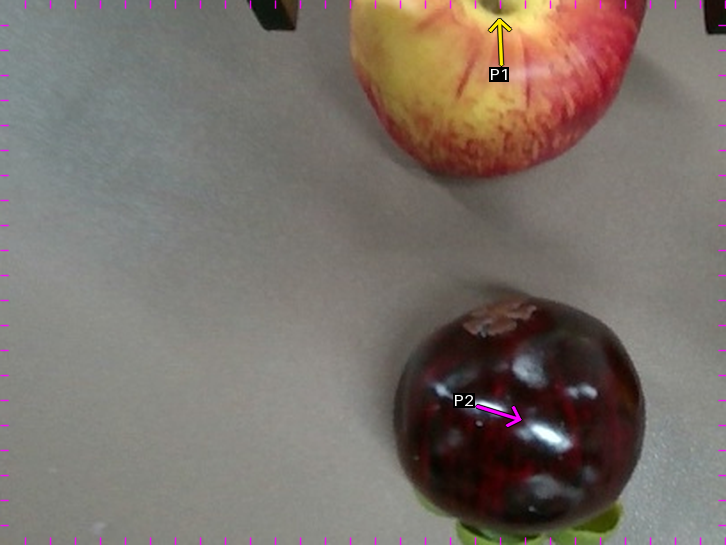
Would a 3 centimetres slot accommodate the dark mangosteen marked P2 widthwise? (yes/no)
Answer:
No.
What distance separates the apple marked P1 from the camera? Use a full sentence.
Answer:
Relative to the camera, the apple marked P1 sits at a depth of 15.1 centimetres.
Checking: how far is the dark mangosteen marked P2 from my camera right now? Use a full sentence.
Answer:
Seen from the camera, the dark mangosteen marked P2 lies at a depth of 14.9 centimetres.
